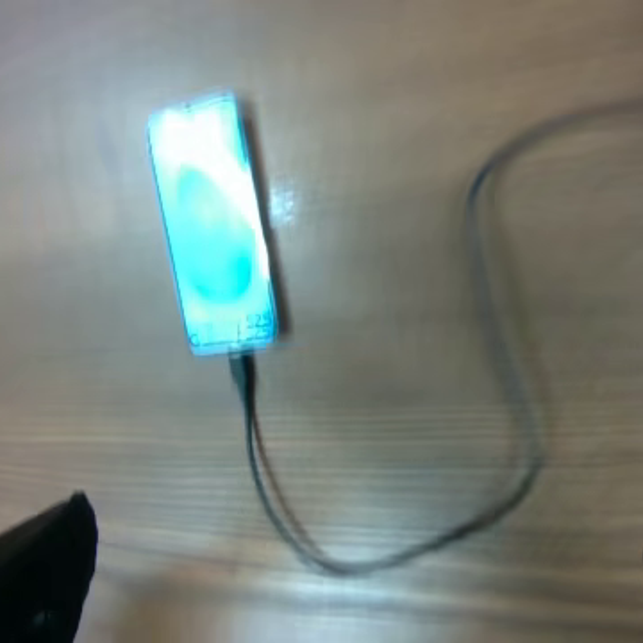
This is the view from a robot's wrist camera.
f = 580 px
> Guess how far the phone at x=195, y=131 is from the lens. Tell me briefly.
Estimated at 34.5cm.
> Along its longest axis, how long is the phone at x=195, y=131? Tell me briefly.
I make the phone at x=195, y=131 about 15.4cm.
